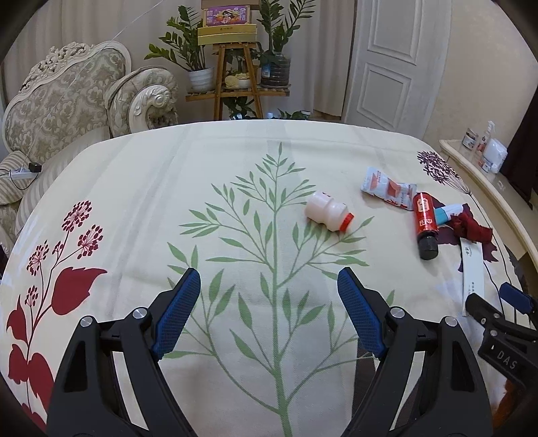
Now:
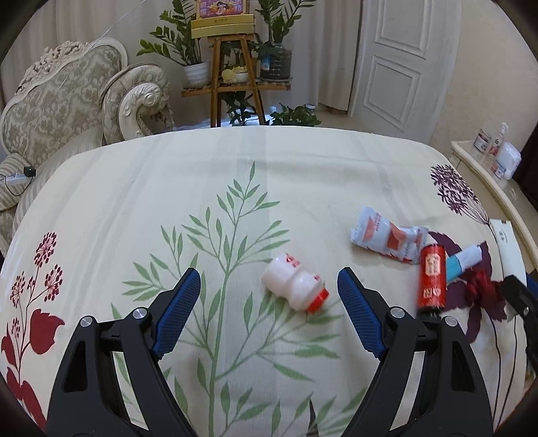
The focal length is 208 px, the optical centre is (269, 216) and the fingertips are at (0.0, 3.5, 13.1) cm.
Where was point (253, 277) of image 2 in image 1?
[295, 213]
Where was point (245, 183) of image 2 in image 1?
[276, 156]
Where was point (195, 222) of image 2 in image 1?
[242, 180]
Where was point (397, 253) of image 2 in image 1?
[395, 200]
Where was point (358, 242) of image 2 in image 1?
[367, 189]
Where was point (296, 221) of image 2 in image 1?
[319, 180]
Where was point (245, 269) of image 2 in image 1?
[288, 208]
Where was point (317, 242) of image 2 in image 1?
[337, 193]
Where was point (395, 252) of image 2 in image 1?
[394, 199]
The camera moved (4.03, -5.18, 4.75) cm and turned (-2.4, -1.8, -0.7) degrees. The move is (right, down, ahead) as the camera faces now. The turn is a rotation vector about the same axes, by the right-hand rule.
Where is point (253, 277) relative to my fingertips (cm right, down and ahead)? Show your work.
In image 1: (295, 213)
Lens distortion: small
Corrected for the turn = (295, 213) rotated by (2.4, 1.8, 0.7) degrees = (302, 205)
Parallax in y = 205 - 277 = -72 px
Pixels from centre = 205 - 216 = -11 px
Depth = (focal length * move down - pixels from centre * move ahead) / parallax = (208 * (-5.18) - (-11) * 4.75) / (-72) = (-1077.44 - (-52.25)) / (-72) = -1025.19 / (-72) = 14.2 cm
Right of the camera = (x - centre x) * depth / focal length = (253 - 269) * 14.2 / 208 = -1.1 cm
Down from the camera = (y - centre y) * depth / focal length = (277 - 216) * 14.2 / 208 = 4.2 cm
From the fingertips = (right, down, depth) - fingertips = (-1.1, 4.2, 14.2) - (0.0, 3.5, 13.1) = (-1.1, 0.7, 1.1) cm
Is that point where the fingertips would close? maybe
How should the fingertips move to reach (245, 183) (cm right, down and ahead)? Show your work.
In image 1: (276, 156)
Lens distortion: small
Corrected for the turn = (276, 156) rotated by (2.4, 1.8, 0.7) degrees = (283, 146)
Parallax in x = 283 - 245 = 38 px
Pixels from centre = 283 - 269 = 14 px
Depth = (focal length * move right - pixels from centre * move ahead) / parallax = (208 * 4.03 - 14 * 4.75) / 38 = (838.24 - 66.5) / 38 = 771.74 / 38 = 20.3 cm
Right of the camera = (x - centre x) * depth / focal length = (245 - 269) * 20.3 / 208 = -2.3 cm
Down from the camera = (y - centre y) * depth / focal length = (183 - 216) * 20.3 / 208 = -3.2 cm
From the fingertips = (right, down, depth) - fingertips = (-2.3, -3.2, 20.3) - (0.0, 3.5, 13.1) = (-2.3, -6.7, 7.2) cm
Is that point where the fingertips would close? no
